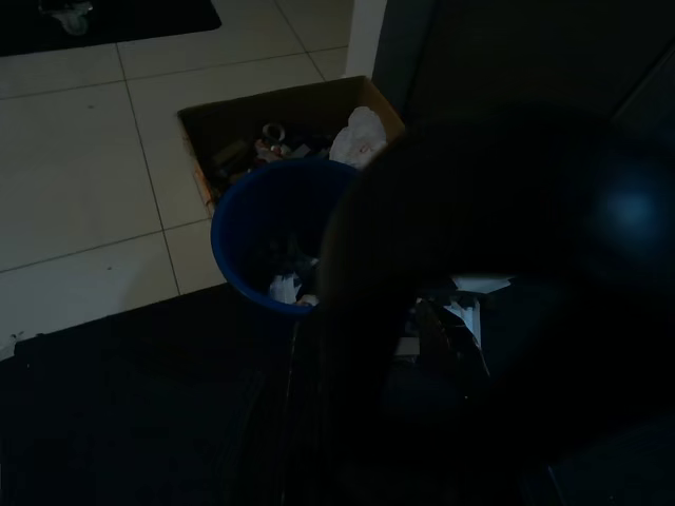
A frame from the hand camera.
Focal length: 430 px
Measure pixel (171, 422) to pixel (432, 33), straight line.
a. 144.5 cm
b. 91.3 cm
b
Let me know the depth of pixel (432, 114).
a. 100.4 cm
b. 144.0 cm
a
Any idea how far pixel (432, 114) is from pixel (166, 304)?
a. 119.8 cm
b. 43.4 cm
c. 199.0 cm
d. 72.1 cm
d
Please report the distance between the lens and pixel (171, 422).
a. 70.7 cm
b. 43.2 cm
c. 16.1 cm
d. 26.4 cm
a
How much farther from the camera is pixel (166, 304) than pixel (446, 155)?
a. 75.4 cm
b. 21.4 cm
c. 40.2 cm
a
In this picture, how far from the camera is pixel (195, 166)?
a. 82.0 cm
b. 42.9 cm
a
How far is pixel (313, 120) from where the picture was taken?
a. 102.6 cm
b. 54.1 cm
c. 28.5 cm
d. 194.6 cm
a
